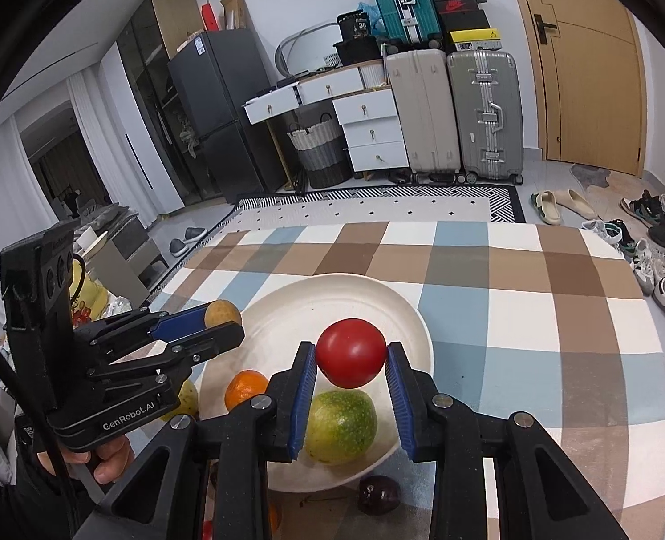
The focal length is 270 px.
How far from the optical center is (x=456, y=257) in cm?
27.2

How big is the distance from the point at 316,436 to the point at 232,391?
8.4 cm

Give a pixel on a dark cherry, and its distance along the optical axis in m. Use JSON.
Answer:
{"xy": [379, 493], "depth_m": 0.114}

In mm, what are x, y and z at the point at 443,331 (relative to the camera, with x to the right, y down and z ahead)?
(92, 51, 210)

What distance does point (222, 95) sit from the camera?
4.971ft

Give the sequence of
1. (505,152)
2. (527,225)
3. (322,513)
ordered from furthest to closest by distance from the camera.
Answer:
(505,152)
(527,225)
(322,513)

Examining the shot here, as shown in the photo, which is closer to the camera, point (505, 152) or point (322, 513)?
point (322, 513)

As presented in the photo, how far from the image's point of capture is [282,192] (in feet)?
6.464

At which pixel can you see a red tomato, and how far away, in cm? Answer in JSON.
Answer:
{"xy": [350, 352], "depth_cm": 10.7}

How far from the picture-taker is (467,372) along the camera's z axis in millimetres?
175

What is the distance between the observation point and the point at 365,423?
13.6 centimetres

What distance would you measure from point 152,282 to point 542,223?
2.287 meters

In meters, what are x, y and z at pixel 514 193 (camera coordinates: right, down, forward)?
(0.913, -0.407, 1.126)

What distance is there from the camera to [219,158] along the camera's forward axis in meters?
1.947

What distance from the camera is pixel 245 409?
7.0 centimetres

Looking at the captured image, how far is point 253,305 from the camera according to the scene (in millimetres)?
271

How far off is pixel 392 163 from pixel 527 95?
108.4 cm

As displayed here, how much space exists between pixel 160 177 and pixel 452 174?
2892mm

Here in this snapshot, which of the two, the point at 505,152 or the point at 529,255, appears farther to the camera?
the point at 505,152
